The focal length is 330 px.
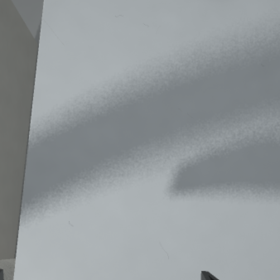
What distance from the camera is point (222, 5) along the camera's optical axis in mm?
315

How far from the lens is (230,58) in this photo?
11.75 inches

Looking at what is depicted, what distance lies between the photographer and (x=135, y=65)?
0.302 metres

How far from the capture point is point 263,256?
0.247m

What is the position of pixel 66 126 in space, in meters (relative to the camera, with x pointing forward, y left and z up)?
(0.287, 0.066, 0.012)

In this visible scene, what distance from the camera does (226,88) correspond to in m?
0.290

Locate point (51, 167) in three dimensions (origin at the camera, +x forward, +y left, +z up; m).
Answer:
(0.276, 0.077, -0.024)

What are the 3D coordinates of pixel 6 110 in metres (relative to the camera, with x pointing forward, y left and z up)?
(0.972, 0.405, 0.089)

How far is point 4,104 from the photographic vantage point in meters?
0.962

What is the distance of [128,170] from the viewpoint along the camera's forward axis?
272 mm

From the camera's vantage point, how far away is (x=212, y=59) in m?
0.299

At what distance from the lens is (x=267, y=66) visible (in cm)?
29.4
